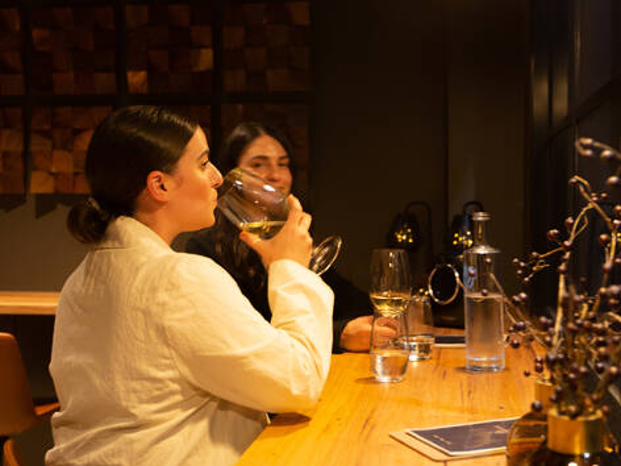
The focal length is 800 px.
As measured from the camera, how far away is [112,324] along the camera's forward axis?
1.32 metres

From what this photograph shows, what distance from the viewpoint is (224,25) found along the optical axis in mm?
3356

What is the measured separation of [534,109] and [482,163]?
0.97ft

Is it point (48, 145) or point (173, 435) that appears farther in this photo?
point (48, 145)

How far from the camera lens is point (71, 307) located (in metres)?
1.41

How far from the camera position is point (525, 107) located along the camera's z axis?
320 centimetres

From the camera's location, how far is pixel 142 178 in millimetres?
1446

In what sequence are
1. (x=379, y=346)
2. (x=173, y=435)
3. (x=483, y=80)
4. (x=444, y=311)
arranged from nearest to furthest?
(x=173, y=435) < (x=379, y=346) < (x=444, y=311) < (x=483, y=80)

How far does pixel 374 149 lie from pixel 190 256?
6.93 ft

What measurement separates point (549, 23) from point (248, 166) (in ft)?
3.86

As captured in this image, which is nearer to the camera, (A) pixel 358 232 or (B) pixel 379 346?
(B) pixel 379 346

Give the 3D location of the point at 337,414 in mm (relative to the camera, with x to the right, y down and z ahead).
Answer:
(46, 311, 1382)

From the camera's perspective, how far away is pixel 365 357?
1927 mm

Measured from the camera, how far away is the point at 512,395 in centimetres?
149

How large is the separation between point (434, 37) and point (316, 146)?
2.18ft

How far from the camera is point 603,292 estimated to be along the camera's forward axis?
0.76 m

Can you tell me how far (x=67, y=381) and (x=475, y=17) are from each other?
2.37 m

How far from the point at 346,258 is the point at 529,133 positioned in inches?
35.3

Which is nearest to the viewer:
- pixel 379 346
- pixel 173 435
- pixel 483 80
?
pixel 173 435

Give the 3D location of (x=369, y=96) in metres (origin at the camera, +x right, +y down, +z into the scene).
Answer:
(0.25, -0.57, 3.37)

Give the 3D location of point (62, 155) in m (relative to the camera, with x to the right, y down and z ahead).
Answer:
(-1.08, -0.33, 3.46)

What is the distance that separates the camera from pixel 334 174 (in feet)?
11.2

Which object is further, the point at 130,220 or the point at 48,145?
the point at 48,145
